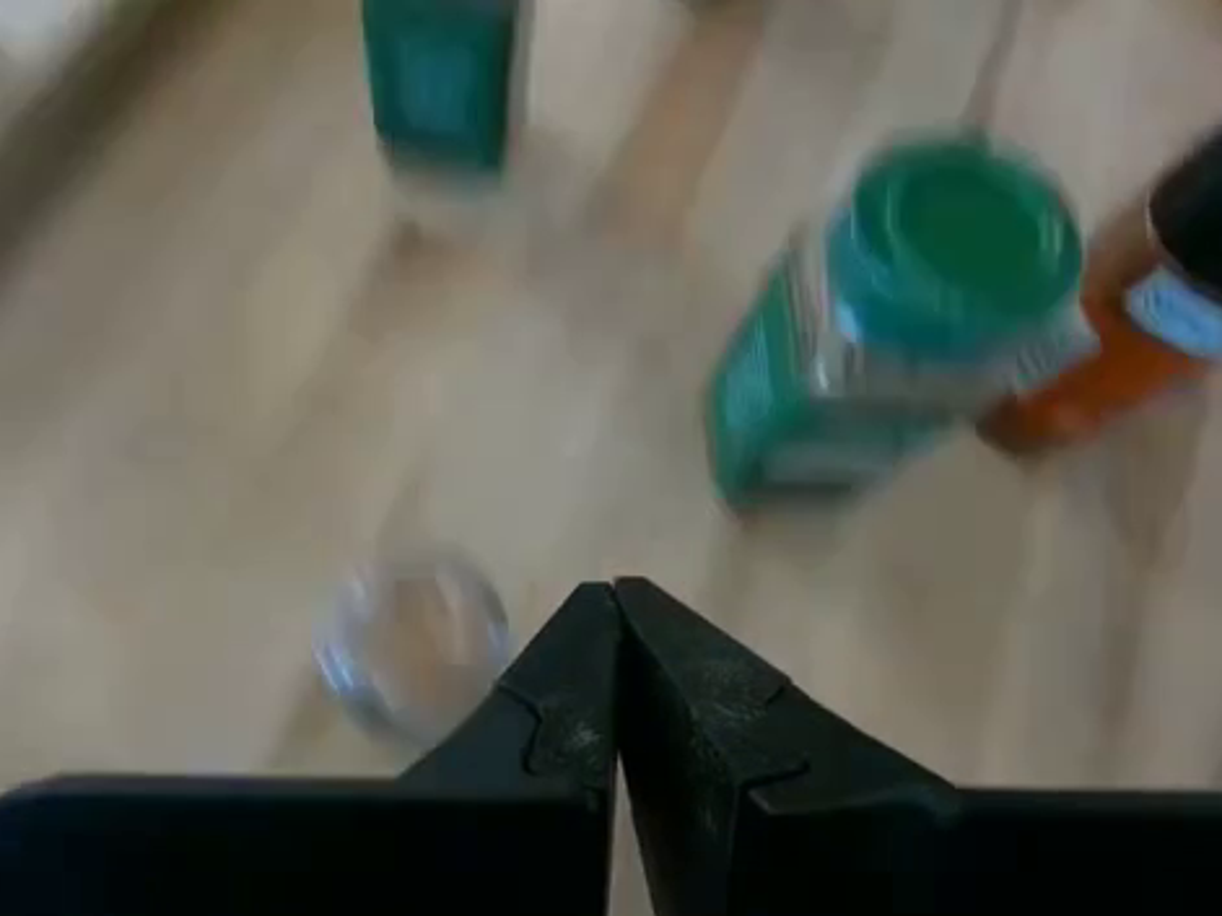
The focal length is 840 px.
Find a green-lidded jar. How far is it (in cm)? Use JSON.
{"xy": [914, 315], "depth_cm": 15.1}
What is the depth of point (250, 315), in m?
0.26
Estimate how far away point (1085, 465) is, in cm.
25.9
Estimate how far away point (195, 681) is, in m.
0.22
